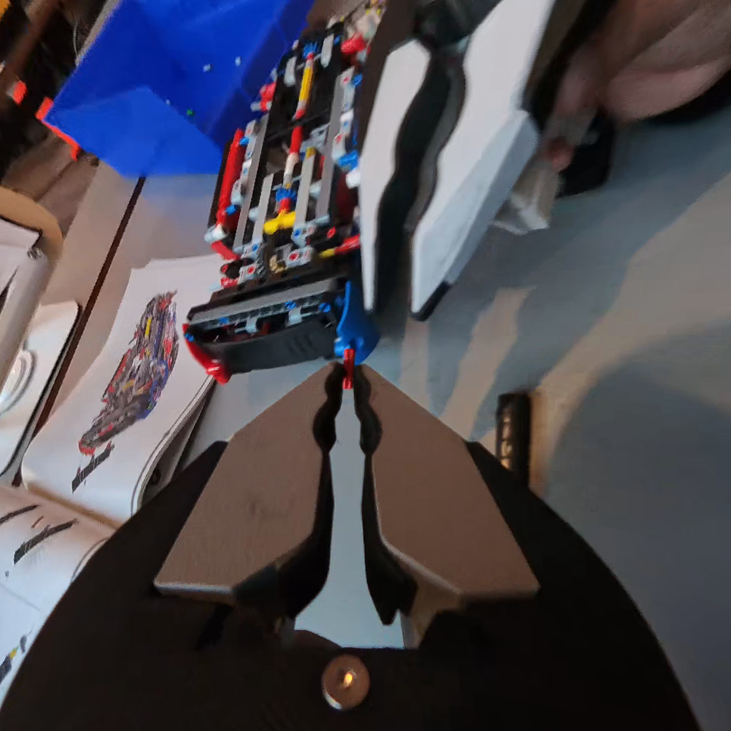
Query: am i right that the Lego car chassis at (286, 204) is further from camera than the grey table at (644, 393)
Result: Yes
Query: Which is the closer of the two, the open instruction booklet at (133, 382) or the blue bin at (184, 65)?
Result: The open instruction booklet
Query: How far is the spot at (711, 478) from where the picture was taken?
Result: 156 mm
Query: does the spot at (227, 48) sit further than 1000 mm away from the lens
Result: No
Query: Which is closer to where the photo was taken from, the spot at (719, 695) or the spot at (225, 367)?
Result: The spot at (719, 695)
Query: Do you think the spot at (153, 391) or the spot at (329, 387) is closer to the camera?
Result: The spot at (329, 387)
